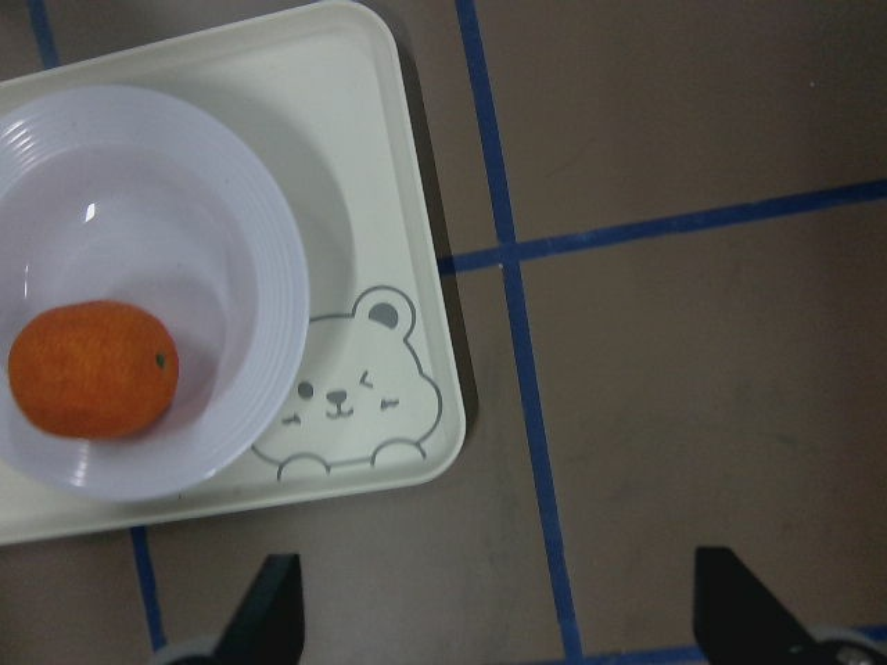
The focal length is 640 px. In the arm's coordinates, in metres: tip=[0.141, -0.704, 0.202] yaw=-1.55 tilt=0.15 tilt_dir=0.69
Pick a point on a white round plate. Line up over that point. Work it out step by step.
White round plate: at (136, 201)
Going straight down, the gripper lands at: (505, 442)
Error right in the image ≈ -0.204 m
Error up in the image ≈ 0.141 m
Image right, in the arm's axes = (cos(yaw), sin(yaw)) = (cos(-1.55), sin(-1.55)) = (0.021, -1.000)
Image up, in the arm's axes = (-sin(yaw), cos(yaw)) = (1.000, 0.021)
Move = error right · image right + error up · image up = -0.204 · (0.021, -1.000) + 0.141 · (1.000, 0.021) = (0.137, 0.207) m
New position = tip + move = (0.141, -0.704) + (0.137, 0.207) = (0.278, -0.497) m
Length of the move = √(0.137² + 0.207²) = 0.248 m
Lined up already (within 0.02 m)? 0.248 ≥ 0.02, so no
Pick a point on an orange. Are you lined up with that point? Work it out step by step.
Orange: at (93, 366)
Going straight down, the gripper lands at: (505, 442)
Error right in the image ≈ -0.194 m
Error up in the image ≈ 0.050 m
Image right, in the arm's axes = (cos(yaw), sin(yaw)) = (cos(-1.55), sin(-1.55)) = (0.021, -1.000)
Image up, in the arm's axes = (-sin(yaw), cos(yaw)) = (1.000, 0.021)
Move = error right · image right + error up · image up = -0.194 · (0.021, -1.000) + 0.050 · (1.000, 0.021) = (0.046, 0.195) m
New position = tip + move = (0.141, -0.704) + (0.046, 0.195) = (0.187, -0.509) m
Length of the move = √(0.046² + 0.195²) = 0.200 m
Lined up (within 0.02 m)? 0.200 ≥ 0.02, so no
